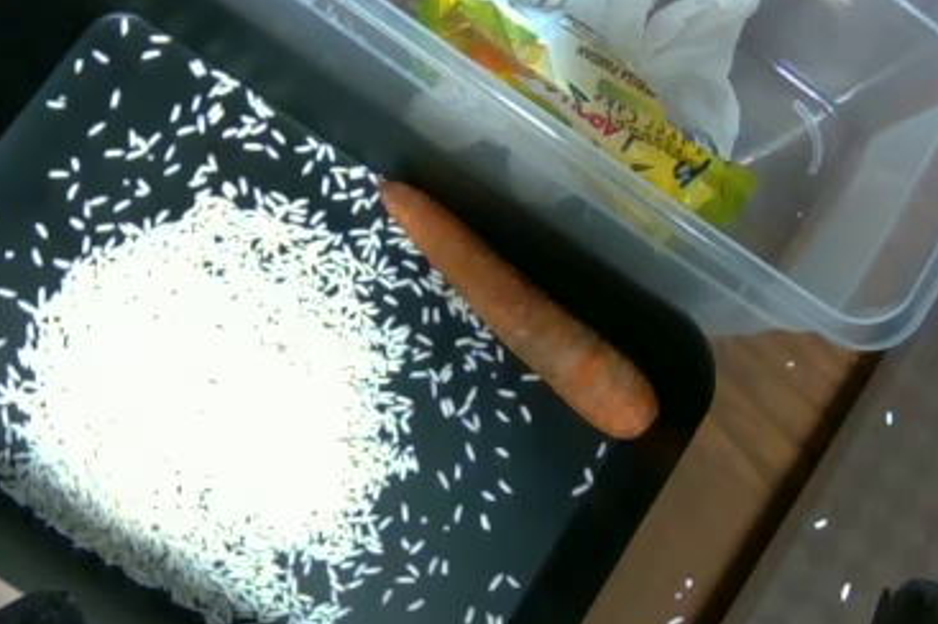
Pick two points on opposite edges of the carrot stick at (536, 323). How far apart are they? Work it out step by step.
Physical span ~ 12.7 cm
Endpoints: (388, 183), (644, 425)
Span in pixels = sqrt((644 - 388)**2 + (425 - 183)**2) = 352 px
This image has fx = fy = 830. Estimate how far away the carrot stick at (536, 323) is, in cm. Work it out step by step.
Distance = focal length * physical span / span in pixels = 830 * 12.7 / 352 = 29.9 cm
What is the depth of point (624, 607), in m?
0.31
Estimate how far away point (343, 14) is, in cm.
22.8
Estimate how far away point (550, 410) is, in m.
0.31
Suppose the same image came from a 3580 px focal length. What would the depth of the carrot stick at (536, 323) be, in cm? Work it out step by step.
Distance = focal length * physical span / span in pixels = 3580 * 12.7 / 352 = 129.2 cm
